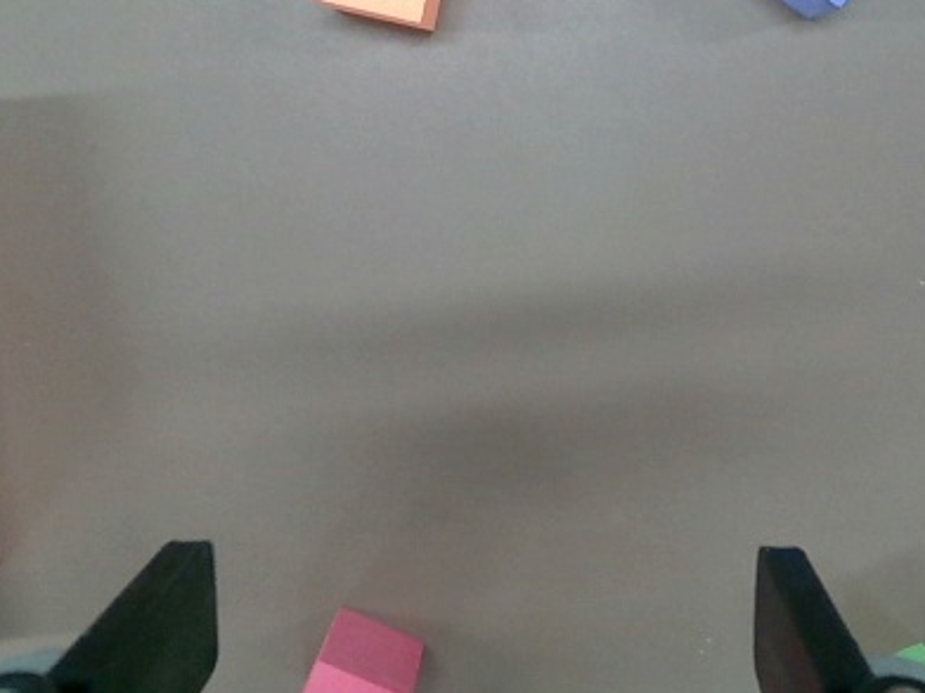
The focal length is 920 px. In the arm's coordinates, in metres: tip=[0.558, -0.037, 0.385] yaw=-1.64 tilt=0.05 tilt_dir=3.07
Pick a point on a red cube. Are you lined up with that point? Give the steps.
Red cube: at (353, 687)
Spot straight below the gripper: (530, 234)
Error right in the image ≈ -0.104 m
Error up in the image ≈ -0.247 m
Image right, in the arm's axes = (cos(yaw), sin(yaw)) = (cos(-1.64), sin(-1.64)) = (-0.069, -0.998)
Image up, in the arm's axes = (-sin(yaw), cos(yaw)) = (0.998, -0.069)
Move = error right * image right + error up * image up = -0.104 * (-0.069, -0.998) + (-0.247) * (0.998, -0.069) = (-0.239, 0.121) m
Goal = tip + move = (0.558, -0.037) + (-0.239, 0.121) = (0.319, 0.084) m
Length of the move = sqrt((-0.239)^2 + 0.121^2) = 0.268 m
Lined up (within 0.02 m)? 0.268 >= 0.02, so no
